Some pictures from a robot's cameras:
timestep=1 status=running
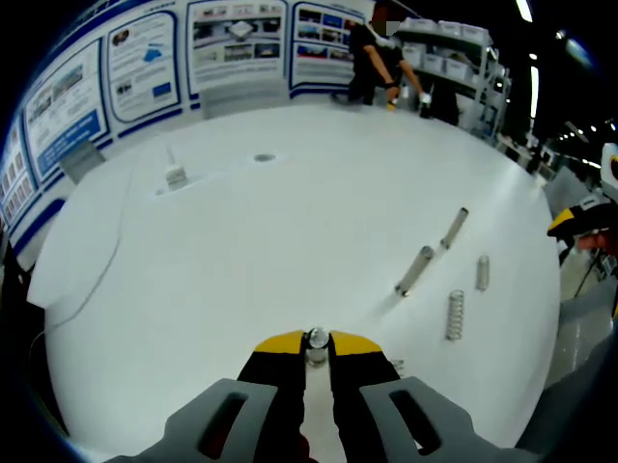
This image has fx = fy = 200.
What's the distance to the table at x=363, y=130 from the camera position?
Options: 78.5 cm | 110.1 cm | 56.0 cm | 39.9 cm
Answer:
56.0 cm
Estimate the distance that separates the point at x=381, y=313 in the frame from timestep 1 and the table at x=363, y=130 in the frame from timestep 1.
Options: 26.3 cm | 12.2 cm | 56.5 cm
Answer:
56.5 cm
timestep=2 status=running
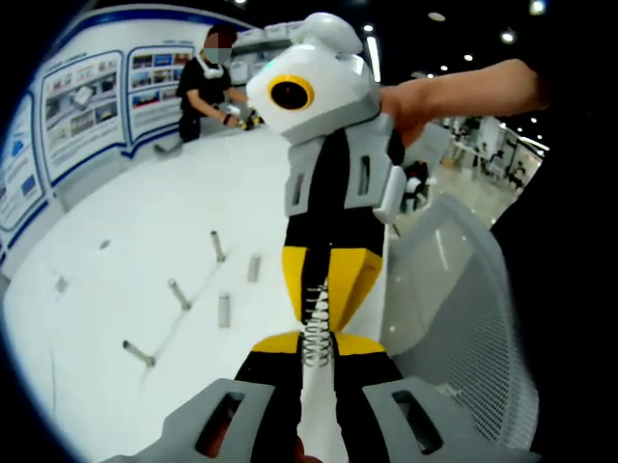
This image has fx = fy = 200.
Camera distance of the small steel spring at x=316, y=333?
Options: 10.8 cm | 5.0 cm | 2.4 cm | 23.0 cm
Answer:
10.8 cm
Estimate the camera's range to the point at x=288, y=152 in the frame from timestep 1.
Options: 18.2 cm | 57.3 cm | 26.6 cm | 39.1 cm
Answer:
39.1 cm
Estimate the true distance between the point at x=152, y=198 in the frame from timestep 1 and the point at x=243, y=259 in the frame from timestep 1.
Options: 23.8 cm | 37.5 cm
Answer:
23.8 cm
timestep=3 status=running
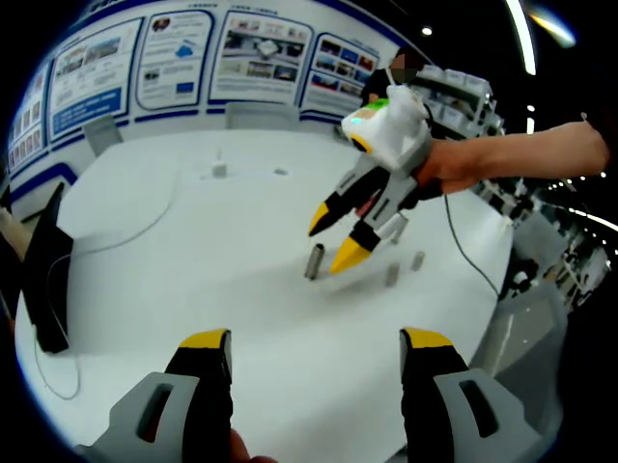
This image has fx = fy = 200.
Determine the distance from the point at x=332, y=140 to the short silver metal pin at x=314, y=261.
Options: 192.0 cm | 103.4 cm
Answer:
103.4 cm
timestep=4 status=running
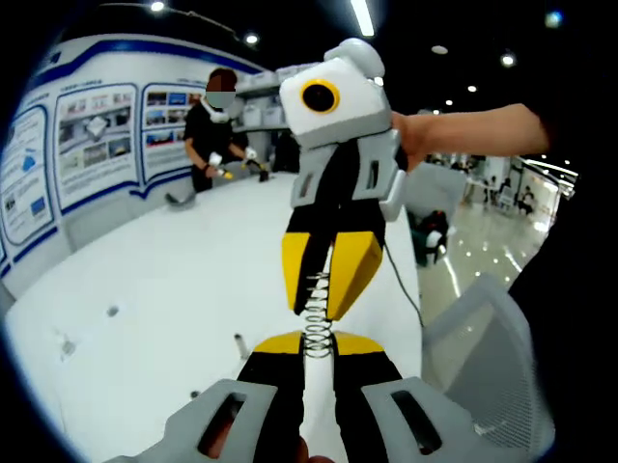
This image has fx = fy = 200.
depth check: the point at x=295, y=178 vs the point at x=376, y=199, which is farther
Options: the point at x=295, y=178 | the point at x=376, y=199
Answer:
the point at x=295, y=178
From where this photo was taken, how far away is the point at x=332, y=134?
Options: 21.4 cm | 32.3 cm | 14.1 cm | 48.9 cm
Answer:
14.1 cm
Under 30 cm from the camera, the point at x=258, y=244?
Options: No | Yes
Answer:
No
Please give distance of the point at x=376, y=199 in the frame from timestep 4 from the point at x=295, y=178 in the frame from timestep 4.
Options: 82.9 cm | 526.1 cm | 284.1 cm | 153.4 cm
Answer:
153.4 cm
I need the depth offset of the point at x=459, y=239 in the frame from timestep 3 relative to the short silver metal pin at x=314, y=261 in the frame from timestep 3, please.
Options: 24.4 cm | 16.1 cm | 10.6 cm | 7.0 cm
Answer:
24.4 cm
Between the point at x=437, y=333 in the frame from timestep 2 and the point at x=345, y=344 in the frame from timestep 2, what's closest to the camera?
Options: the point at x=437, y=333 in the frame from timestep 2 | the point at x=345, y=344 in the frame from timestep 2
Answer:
the point at x=345, y=344 in the frame from timestep 2
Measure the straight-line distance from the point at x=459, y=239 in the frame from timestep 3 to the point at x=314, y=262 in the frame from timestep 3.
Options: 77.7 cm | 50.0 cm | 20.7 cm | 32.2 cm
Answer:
50.0 cm
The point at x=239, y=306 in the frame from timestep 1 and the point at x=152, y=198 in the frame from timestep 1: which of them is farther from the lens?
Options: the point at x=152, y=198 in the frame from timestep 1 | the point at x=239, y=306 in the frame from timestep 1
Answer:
the point at x=152, y=198 in the frame from timestep 1
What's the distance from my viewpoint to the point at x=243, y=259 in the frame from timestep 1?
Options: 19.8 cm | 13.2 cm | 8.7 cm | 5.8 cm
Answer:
19.8 cm
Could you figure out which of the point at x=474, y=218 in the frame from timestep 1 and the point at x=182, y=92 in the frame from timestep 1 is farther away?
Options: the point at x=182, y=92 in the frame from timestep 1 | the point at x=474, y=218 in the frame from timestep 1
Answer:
the point at x=182, y=92 in the frame from timestep 1
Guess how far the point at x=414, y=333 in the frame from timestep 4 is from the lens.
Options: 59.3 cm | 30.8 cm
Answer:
30.8 cm
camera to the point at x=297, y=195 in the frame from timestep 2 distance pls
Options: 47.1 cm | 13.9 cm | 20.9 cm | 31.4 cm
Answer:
13.9 cm
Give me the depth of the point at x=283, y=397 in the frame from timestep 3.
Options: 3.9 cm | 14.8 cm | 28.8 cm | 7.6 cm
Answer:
14.8 cm
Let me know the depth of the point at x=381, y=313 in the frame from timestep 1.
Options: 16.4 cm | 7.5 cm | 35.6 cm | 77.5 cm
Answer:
16.4 cm
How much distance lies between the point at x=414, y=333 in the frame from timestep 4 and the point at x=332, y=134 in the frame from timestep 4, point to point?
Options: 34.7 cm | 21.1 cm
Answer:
34.7 cm
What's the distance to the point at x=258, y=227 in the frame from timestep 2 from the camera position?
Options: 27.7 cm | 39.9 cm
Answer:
39.9 cm
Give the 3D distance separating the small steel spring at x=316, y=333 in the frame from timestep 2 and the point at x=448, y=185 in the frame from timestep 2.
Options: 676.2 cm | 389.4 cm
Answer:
389.4 cm
